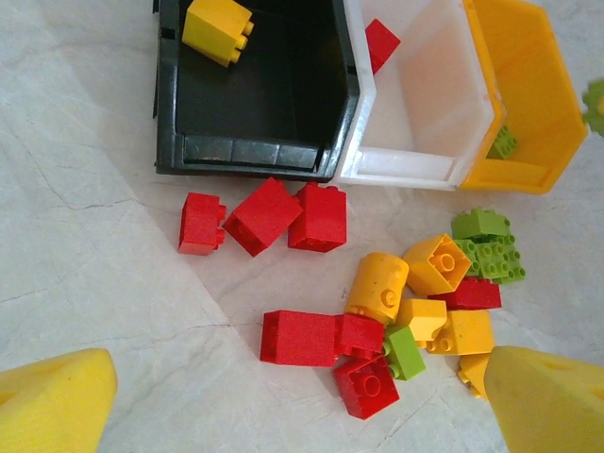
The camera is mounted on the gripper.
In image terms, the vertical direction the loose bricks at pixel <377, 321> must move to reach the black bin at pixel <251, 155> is up.
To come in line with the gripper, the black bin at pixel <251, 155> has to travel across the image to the right.
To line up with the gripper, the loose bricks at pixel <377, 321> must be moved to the left in this image.
